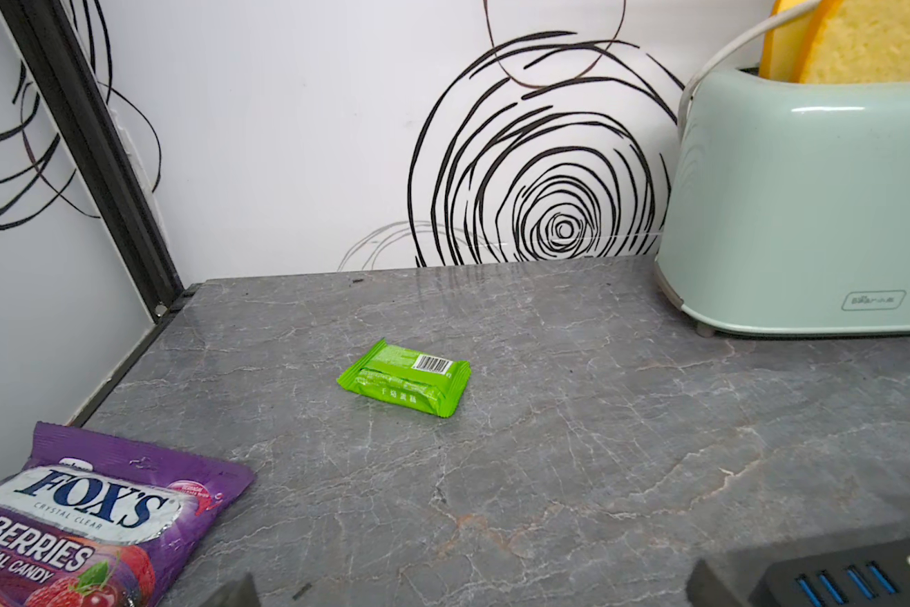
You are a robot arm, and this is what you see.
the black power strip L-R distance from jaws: 14.7 cm right
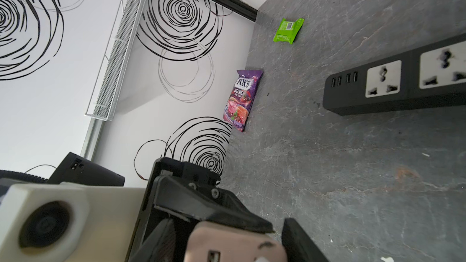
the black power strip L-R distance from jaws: 18.8 cm right
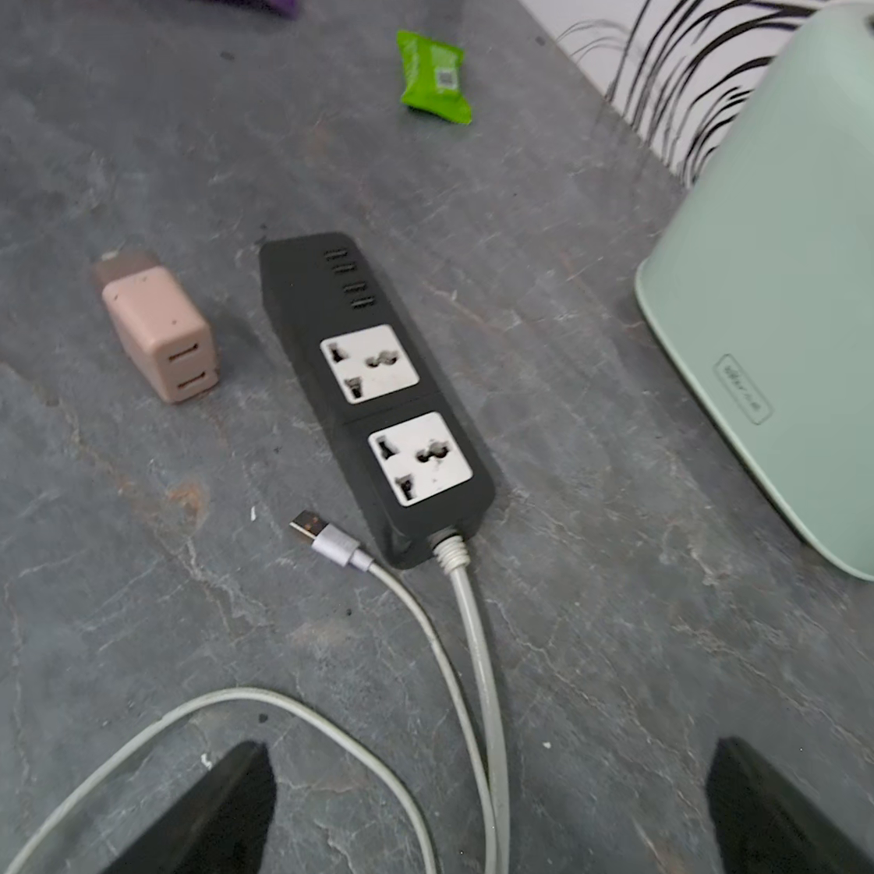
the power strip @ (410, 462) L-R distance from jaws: 3.6 cm left
